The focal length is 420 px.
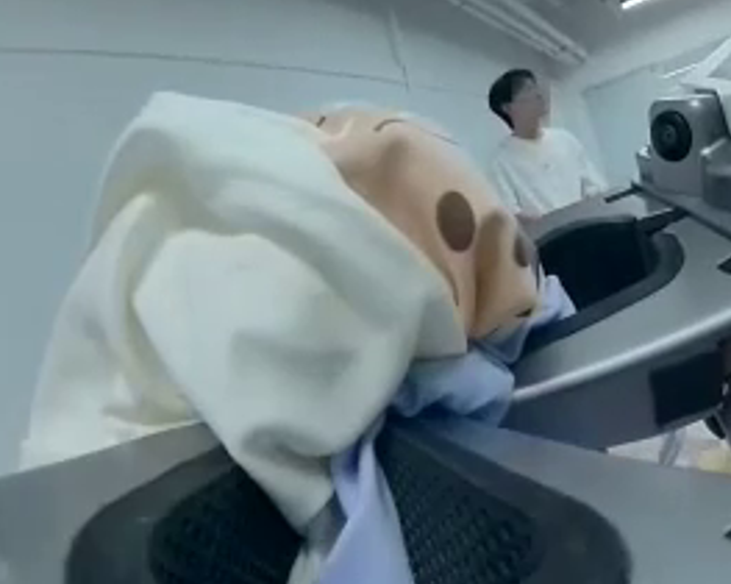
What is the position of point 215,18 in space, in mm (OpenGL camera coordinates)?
(-675, 1225, -1563)

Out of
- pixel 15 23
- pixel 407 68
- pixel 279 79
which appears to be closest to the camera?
pixel 15 23

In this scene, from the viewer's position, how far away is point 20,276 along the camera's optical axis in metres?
1.059

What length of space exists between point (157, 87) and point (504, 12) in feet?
9.500

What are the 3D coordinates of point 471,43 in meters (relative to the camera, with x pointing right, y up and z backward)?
(1.008, 2.208, -3.343)

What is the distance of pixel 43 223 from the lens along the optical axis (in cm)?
110.4

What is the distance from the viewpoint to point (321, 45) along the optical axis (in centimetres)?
202.7

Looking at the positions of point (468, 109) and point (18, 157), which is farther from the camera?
point (468, 109)

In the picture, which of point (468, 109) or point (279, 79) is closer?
point (279, 79)

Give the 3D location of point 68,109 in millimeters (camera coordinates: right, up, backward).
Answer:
(-1023, 590, -1142)

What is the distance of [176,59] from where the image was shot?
4.707ft

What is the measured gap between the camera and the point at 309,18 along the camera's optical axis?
1987mm

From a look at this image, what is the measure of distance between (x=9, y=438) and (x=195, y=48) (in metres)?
1.613

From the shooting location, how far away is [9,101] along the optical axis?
3.277 ft

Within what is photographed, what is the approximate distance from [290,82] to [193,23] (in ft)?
1.813

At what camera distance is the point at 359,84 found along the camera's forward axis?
7.314 ft

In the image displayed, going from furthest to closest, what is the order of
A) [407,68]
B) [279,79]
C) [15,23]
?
[407,68], [279,79], [15,23]

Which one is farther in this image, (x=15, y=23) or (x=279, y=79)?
(x=279, y=79)

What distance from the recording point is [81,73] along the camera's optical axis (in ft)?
3.833

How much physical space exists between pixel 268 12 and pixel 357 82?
0.652 meters

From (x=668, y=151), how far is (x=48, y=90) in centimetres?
164.2

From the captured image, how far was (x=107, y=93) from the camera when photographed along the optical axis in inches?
48.70

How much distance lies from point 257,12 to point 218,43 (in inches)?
13.60
